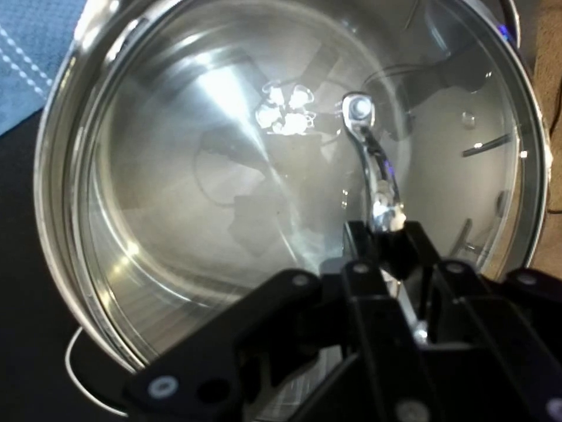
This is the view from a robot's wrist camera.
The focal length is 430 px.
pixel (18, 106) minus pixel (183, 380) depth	0.183 m
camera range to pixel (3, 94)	0.265 m
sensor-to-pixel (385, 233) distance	0.160 m
